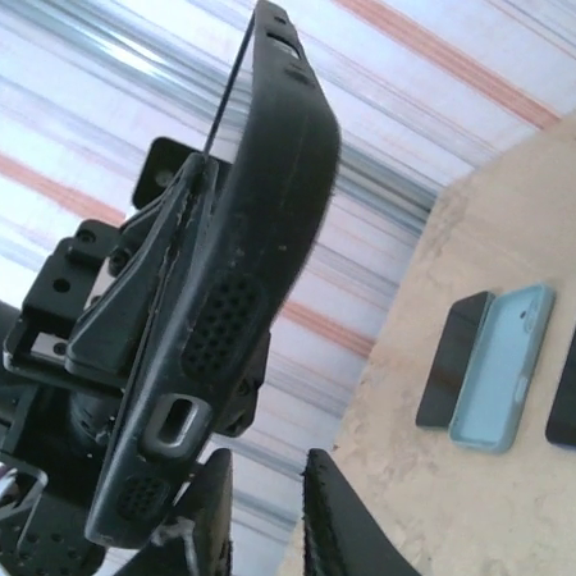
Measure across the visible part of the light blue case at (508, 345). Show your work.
True size: about 15.3 cm
Edge pixels: (476, 449), (526, 289)
Size in pixels = sqrt((526 - 476)^2 + (449 - 289)^2) = 168 px
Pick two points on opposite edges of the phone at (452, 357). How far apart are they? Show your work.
True size: about 14.8 cm
Edge pixels: (428, 428), (474, 295)
Size in pixels = sqrt((474 - 428)^2 + (428 - 295)^2) = 141 px
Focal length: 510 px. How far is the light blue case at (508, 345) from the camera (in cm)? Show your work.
Distance = focal length * true size / size in pixels = 510 * 15.3 / 168 = 46.4 cm
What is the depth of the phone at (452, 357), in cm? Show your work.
Distance = focal length * true size / size in pixels = 510 * 14.8 / 141 = 53.5 cm
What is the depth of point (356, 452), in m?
0.641
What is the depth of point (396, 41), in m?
0.563
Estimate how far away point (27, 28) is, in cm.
77.6
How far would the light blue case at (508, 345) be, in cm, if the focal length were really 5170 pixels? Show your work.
Distance = focal length * true size / size in pixels = 5170 * 15.3 / 168 = 470.8 cm
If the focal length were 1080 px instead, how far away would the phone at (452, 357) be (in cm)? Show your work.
Distance = focal length * true size / size in pixels = 1080 * 14.8 / 141 = 113.4 cm
